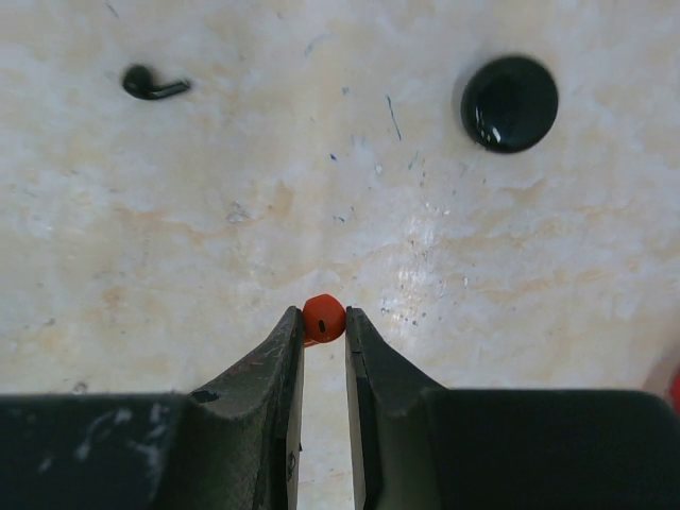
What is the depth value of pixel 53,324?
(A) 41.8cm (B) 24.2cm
B

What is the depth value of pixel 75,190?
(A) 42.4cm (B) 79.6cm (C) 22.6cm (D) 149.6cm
C

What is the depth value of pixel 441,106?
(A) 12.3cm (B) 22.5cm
B

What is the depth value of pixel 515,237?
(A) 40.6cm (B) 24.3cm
B

